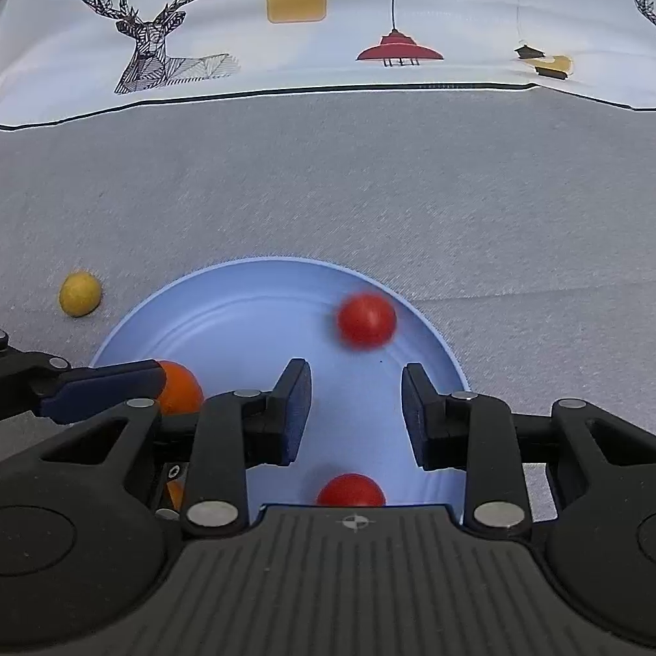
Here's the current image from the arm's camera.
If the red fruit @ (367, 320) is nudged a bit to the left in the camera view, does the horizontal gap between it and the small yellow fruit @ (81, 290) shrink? Yes.
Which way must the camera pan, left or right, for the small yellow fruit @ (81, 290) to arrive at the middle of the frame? Left.
